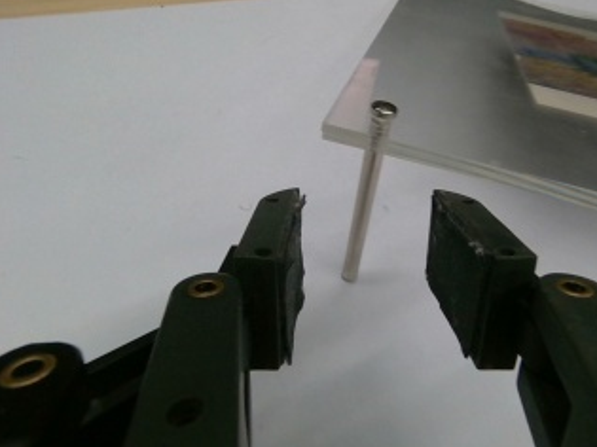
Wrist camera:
Query: The surface at (387, 302) or the surface at (285, 353), which one's closer?
Result: The surface at (285, 353)
Query: Distance, the surface at (285, 353) to the surface at (387, 302)?
Result: 8 cm
Query: The surface at (23, 76) farther than the surface at (311, 374) by?
Result: 10 cm
Query: What's the camera's distance to the surface at (336, 296)?
Result: 16 cm
Query: Less than 4 cm between the lens and the surface at (249, 311)?
Result: No
Query: Where along the depth axis is the surface at (69, 72), counting from the camera?
Result: 24 cm
Query: Q: distance between the surface at (336, 296) and the surface at (23, 76)?
Result: 21 cm
